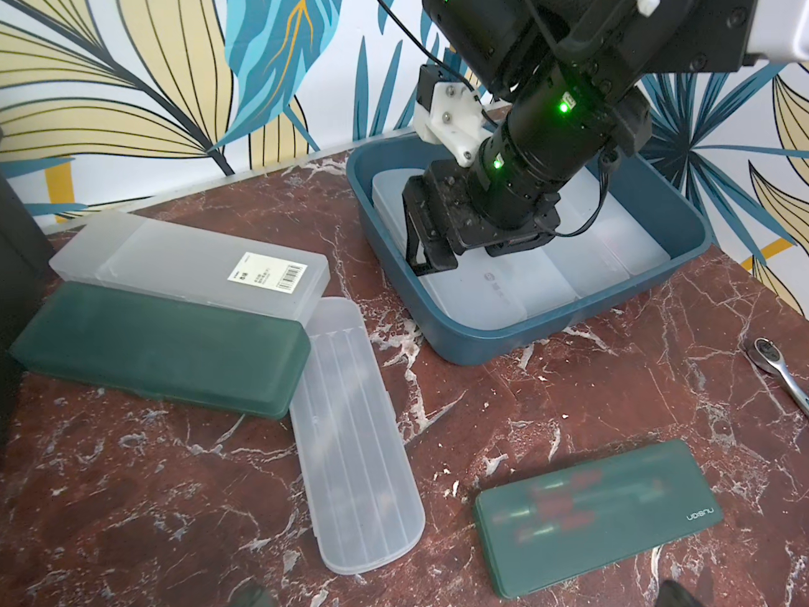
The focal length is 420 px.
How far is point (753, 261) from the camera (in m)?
0.61
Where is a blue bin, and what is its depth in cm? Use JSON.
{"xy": [468, 346], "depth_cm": 35.2}
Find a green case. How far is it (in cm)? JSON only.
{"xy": [564, 523], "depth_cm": 31.3}
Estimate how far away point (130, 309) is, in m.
0.33
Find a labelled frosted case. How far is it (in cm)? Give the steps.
Location: (132, 253)
Edges: (68, 242), (324, 288)
Apparent span = √((324 − 68)² + (288 − 242)²) = 260 px
True span ≈ 21.9 cm
Distance from the camera = focal length × true span ÷ apparent span = 420 × 21.9 ÷ 260 = 35.4 cm
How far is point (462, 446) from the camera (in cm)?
35.7
